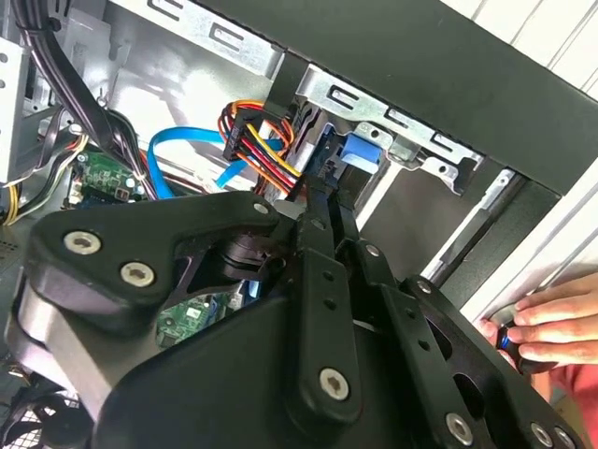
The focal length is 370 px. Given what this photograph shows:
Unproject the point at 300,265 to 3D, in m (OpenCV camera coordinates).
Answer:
(0.001, 0.011, 0.094)

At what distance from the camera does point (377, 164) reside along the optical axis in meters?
0.164

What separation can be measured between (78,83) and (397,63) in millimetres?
150

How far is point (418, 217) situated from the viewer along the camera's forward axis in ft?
0.786

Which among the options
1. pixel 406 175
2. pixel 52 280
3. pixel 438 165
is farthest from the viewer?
pixel 406 175

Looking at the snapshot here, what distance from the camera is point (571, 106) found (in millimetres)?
140

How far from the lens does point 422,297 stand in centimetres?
11.3

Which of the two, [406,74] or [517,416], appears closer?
[517,416]

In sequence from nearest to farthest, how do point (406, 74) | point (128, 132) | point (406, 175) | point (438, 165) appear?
point (406, 74) < point (438, 165) < point (128, 132) < point (406, 175)

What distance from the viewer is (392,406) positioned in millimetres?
74

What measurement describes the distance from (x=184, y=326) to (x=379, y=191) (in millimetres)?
307

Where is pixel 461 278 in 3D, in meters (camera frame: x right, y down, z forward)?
(0.079, 0.027, 0.177)

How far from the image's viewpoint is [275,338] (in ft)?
0.252

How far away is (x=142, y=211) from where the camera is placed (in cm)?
8.5

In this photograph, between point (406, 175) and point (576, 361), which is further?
point (576, 361)

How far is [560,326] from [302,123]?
0.330 meters

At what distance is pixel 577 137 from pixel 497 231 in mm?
48

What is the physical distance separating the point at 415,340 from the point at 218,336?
0.145 feet

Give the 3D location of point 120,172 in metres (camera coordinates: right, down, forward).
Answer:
(-0.151, -0.043, 0.315)

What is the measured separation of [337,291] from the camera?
8.8cm

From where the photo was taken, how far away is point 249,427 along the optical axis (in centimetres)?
5.8

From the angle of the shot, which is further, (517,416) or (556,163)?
(556,163)

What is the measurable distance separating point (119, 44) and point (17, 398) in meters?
0.326
